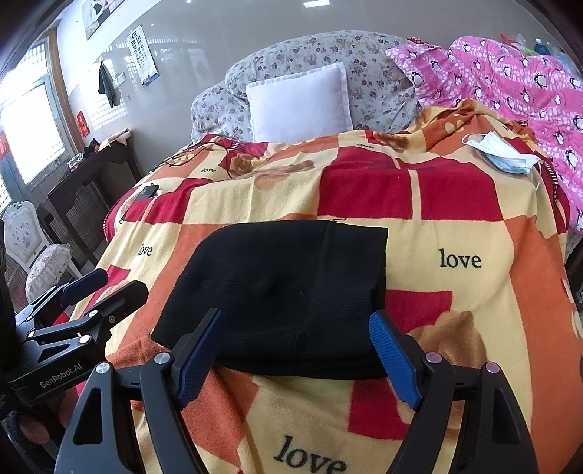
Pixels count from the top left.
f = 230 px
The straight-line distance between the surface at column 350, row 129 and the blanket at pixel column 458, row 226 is 0.601 m.
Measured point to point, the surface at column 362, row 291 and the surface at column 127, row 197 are 0.874 m apart.
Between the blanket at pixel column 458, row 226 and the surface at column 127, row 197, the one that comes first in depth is the blanket at pixel column 458, row 226.
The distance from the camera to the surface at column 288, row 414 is 0.137 m.
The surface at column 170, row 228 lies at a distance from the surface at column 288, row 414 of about 0.333 m.
